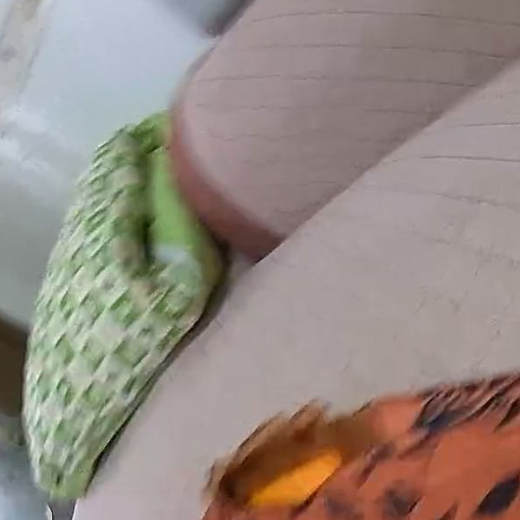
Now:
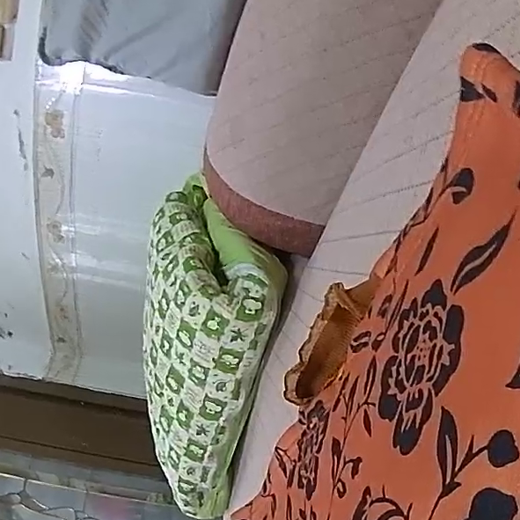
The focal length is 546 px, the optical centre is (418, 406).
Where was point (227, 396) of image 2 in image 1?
[116, 389]
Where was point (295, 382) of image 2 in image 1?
[221, 473]
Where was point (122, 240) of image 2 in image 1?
[57, 146]
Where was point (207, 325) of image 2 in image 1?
[117, 308]
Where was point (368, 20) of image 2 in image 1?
[444, 35]
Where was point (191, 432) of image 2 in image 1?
[67, 411]
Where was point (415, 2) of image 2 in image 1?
[511, 40]
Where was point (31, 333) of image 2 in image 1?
out of view
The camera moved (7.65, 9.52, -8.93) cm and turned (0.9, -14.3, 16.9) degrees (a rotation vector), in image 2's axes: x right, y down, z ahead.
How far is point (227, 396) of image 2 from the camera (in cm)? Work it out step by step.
Same point in image 1: (116, 389)
Lens distortion: too large to triangulate
Depth by eye: about 81.1 cm
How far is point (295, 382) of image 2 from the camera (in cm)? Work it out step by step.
Same point in image 1: (221, 473)
Lens distortion: too large to triangulate
Depth by eye: about 45.5 cm
